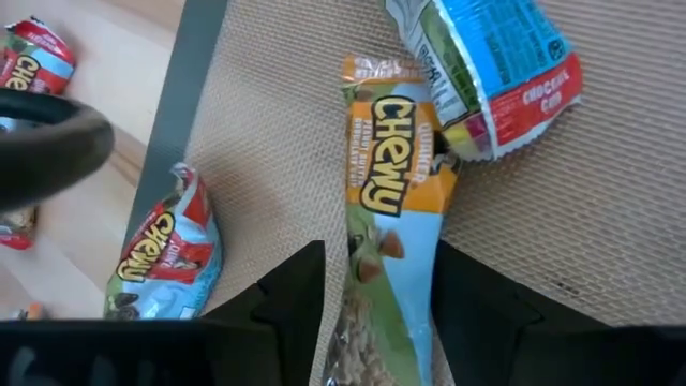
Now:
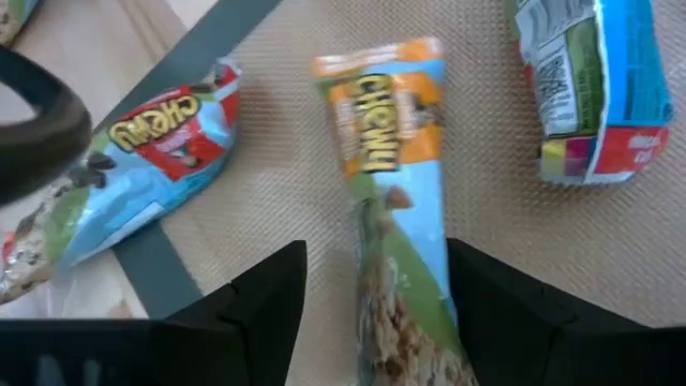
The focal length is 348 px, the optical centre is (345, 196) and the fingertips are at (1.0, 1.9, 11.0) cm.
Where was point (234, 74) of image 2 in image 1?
[191, 173]
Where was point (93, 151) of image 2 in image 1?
[115, 294]
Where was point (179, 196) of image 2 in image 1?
[202, 294]
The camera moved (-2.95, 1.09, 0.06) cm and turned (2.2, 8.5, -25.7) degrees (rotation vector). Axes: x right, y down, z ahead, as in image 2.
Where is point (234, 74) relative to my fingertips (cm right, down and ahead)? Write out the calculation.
In image 1: (191, 173)
Lens distortion: small
Corrected for the turn = (191, 173) rotated by (-2.2, -8.5, 25.7) degrees = (152, 104)
Disparity in x = 152 - 234 = -82 px
Pixels from centre = 152 - 345 = -193 px
Depth = (focal length · move right - pixels from centre · move ahead) / disparity = (348 · (-2.95) - (-193) · 0.06) / (-82) = (-1026.6 - (-11.58)) / (-82) = -1015.02 / (-82) = 12.4 cm
Right of the camera = (x - centre x) · depth / focal length = (234 - 345) · 12.4 / 348 = -4.0 cm
Down from the camera = (y - centre y) · depth / focal length = (74 - 196) · 12.4 / 348 = -4.3 cm
Offset = (right, down, depth) - fingertips = (-4.0, -4.3, 12.4) - (1.0, 1.9, 11.0) = (-5.0, -6.2, 1.4) cm
Between the fingers? no
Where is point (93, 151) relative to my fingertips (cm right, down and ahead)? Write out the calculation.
In image 1: (115, 294)
Lens distortion: small
Corrected for the turn = (115, 294) rotated by (-2.2, -8.5, 25.7) degrees = (5, 184)
Disparity in x = 5 - 93 = -88 px
Pixels from centre = 5 - 345 = -340 px
Depth = (focal length · move right - pixels from centre · move ahead) / disparity = (348 · (-2.95) - (-340) · 0.06) / (-88) = (-1026.6 - (-20.4)) / (-88) = -1006.2 / (-88) = 11.4 cm
Right of the camera = (x - centre x) · depth / focal length = (93 - 345) · 11.4 / 348 = -8.3 cm
Down from the camera = (y - centre y) · depth / focal length = (151 - 196) · 11.4 / 348 = -1.5 cm
Offset = (right, down, depth) - fingertips = (-8.3, -1.5, 11.4) - (1.0, 1.9, 11.0) = (-9.3, -3.4, 0.4) cm
Between the fingers? no
